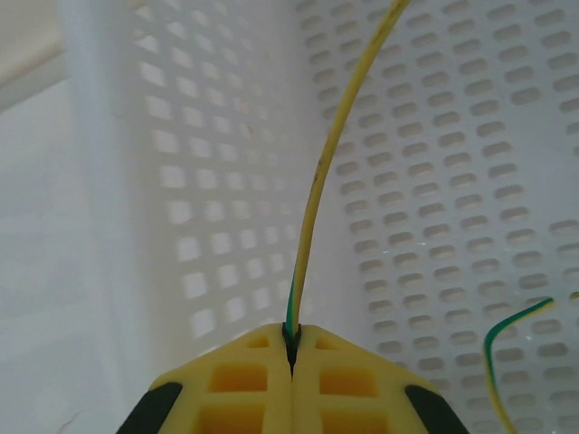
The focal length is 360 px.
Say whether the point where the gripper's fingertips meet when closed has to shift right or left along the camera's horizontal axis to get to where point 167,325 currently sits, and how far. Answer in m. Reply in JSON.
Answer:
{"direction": "left", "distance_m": 0.031}

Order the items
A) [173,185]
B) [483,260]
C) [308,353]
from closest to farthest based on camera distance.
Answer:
[308,353], [173,185], [483,260]

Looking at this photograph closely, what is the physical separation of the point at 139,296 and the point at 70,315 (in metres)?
0.181

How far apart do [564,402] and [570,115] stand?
116 mm

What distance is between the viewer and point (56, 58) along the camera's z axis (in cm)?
23.9

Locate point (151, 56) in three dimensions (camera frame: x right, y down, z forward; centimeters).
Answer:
(-3.9, -4.6, 10.1)

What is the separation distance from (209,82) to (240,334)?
0.083 metres

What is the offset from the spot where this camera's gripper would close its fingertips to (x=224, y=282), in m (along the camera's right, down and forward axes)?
(-0.020, -0.014, 0.011)

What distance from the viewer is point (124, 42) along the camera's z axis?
0.314 ft

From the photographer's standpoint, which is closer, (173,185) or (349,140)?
(173,185)

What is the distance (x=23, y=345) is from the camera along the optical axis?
24.0 centimetres

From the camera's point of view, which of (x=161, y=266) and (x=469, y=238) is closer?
(x=161, y=266)

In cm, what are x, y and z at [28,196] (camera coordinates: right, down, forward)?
(-17.7, -1.4, 24.0)

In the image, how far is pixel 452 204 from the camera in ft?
0.512

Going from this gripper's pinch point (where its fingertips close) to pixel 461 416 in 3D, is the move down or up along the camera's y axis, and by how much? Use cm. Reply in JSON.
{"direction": "down", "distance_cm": 5.4}

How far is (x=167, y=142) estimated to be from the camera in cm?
9.8

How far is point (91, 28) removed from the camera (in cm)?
9.3

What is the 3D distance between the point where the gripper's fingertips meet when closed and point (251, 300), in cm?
2.3

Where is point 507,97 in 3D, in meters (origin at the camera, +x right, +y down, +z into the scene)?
(0.093, -0.051, 0.149)

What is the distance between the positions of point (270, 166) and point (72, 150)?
0.532 ft

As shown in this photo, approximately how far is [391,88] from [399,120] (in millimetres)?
16

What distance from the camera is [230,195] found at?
0.378 feet

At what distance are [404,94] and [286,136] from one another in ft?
0.193

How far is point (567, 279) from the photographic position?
143mm

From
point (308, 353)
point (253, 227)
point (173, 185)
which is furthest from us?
point (253, 227)

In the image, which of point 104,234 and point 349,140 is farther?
point 349,140

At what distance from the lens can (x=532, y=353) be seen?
0.480 ft
